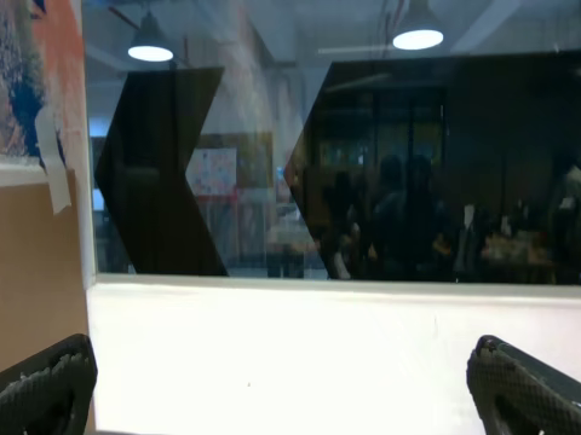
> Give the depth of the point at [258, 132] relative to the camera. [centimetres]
75.9 centimetres.
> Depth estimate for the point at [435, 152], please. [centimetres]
72.7 centimetres.
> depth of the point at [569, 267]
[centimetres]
71.5 centimetres.
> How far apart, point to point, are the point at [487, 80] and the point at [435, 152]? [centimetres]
15.3 centimetres.
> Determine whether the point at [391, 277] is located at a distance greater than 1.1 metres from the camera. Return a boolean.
False
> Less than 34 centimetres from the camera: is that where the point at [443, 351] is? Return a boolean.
False
